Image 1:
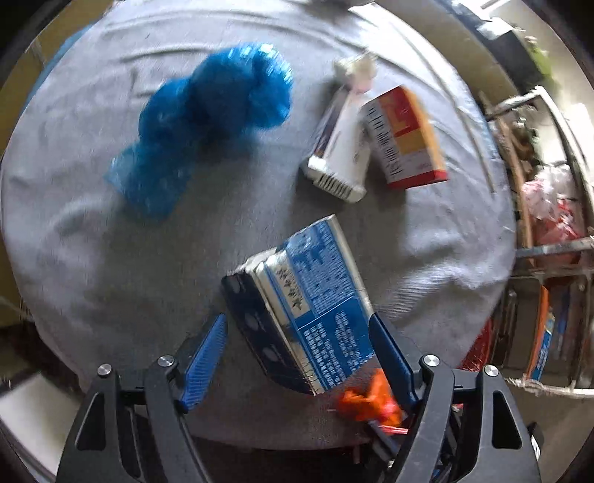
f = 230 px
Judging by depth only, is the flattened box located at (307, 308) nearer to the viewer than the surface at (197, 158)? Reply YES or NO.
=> YES.
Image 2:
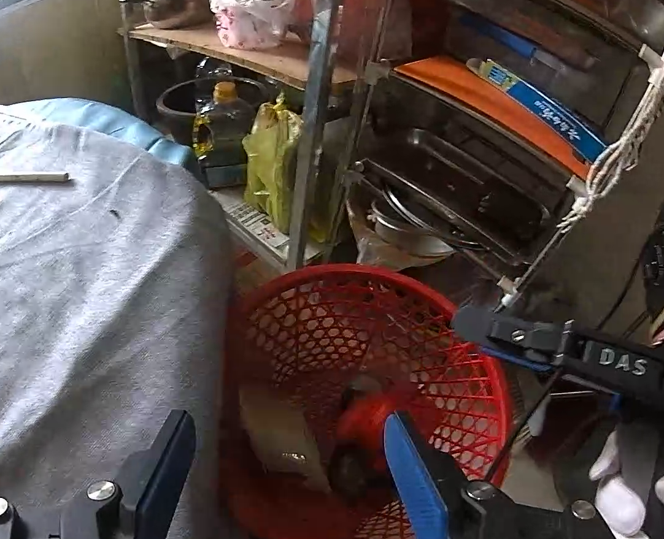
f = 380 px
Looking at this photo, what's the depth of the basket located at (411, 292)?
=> Around 326 millimeters.
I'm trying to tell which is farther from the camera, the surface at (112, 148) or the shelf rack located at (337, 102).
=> The shelf rack located at (337, 102).
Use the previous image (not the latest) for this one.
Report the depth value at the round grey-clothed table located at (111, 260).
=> Around 109 millimeters.
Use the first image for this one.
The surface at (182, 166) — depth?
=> Around 121 millimeters.
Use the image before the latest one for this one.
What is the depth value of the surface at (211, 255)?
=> Around 133 millimeters.
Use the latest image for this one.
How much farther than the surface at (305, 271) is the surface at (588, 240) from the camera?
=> Around 411 millimeters.
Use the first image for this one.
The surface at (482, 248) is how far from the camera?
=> Around 239 millimeters.
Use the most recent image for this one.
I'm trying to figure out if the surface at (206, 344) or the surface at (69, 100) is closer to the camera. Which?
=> The surface at (206, 344).
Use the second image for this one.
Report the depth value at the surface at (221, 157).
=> Around 827 millimeters.
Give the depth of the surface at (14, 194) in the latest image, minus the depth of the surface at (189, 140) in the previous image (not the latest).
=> 143 millimeters.
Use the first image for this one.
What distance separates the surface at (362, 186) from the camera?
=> Around 155 millimeters.
